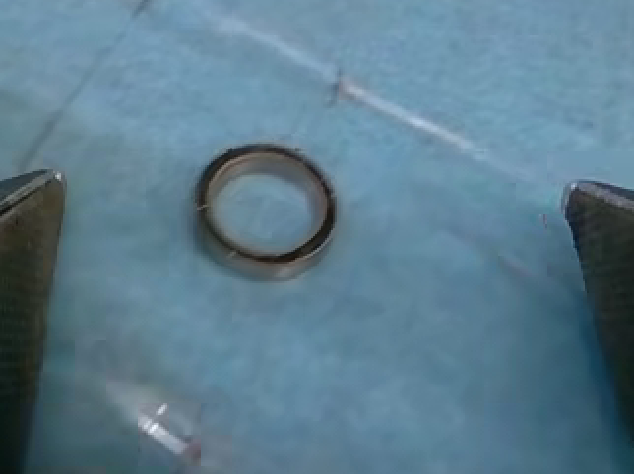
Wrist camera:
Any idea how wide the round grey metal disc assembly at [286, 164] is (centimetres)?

1.9 cm or so.

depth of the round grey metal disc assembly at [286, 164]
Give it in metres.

Looks like 0.112 m.

